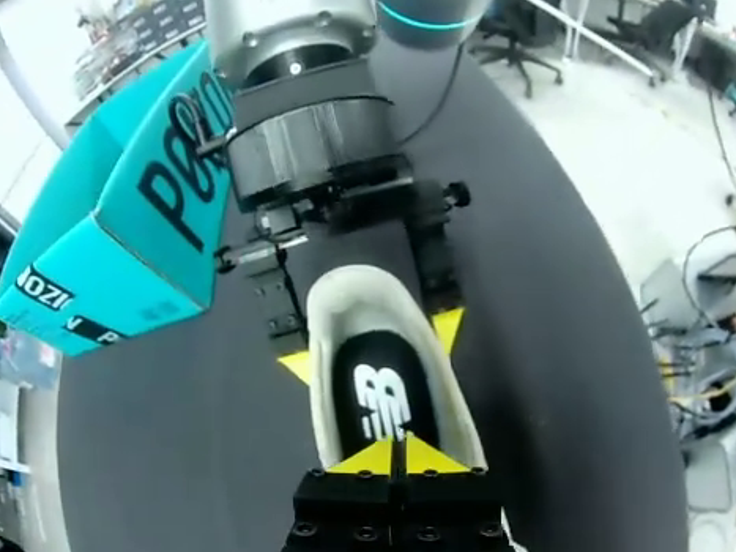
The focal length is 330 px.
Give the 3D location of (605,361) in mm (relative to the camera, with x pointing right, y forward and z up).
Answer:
(184, 204, -63)

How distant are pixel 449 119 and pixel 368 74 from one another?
0.280 m

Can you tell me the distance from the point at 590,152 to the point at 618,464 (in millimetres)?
1674

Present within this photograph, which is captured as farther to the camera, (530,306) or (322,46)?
(530,306)

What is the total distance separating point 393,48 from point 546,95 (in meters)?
1.622

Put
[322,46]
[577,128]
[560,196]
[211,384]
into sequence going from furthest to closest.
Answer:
[577,128] → [560,196] → [211,384] → [322,46]

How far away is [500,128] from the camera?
35.5 centimetres

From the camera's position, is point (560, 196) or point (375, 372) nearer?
point (375, 372)

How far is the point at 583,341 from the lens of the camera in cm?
21.7

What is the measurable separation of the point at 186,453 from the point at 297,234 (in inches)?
8.68

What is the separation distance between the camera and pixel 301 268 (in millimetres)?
299

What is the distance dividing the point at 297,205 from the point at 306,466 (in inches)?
7.05

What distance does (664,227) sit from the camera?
3.434ft

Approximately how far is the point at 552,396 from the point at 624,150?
6.017 feet

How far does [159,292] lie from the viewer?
252 millimetres

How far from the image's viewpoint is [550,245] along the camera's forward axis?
0.866ft

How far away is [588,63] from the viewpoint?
182.5cm

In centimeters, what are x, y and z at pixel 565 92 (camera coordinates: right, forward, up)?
(119.2, 161.1, 121.9)

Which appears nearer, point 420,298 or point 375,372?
point 375,372

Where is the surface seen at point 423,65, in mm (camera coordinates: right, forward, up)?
(80, 471, 355)

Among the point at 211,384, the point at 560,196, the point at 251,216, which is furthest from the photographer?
the point at 251,216

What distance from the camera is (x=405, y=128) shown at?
0.379 metres

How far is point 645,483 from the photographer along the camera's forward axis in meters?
0.147
